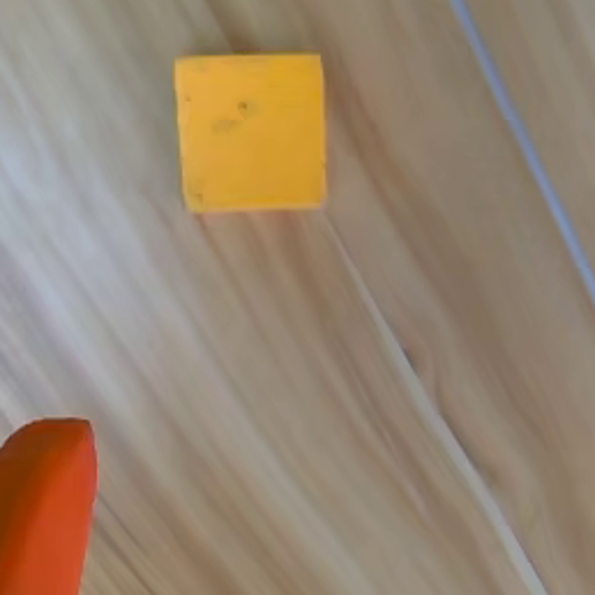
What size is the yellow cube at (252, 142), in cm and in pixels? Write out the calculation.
Physical size ≈ 4.0 cm
Opposite edges: (248, 53), (256, 207)
Size in the image = √((256 - 248)² + (207 - 53)²) = 154 px
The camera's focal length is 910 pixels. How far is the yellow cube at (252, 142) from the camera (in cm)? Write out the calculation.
Depth = focal length · physical size / size in the image = 910 · 4.0 / 154 = 23.6 cm
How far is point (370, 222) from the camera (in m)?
0.290
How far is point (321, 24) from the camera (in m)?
0.270
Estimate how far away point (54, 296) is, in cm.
28.6
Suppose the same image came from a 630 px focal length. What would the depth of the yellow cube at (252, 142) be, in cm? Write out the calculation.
Depth = focal length · physical size / size in the image = 630 · 4.0 / 154 = 16.4 cm
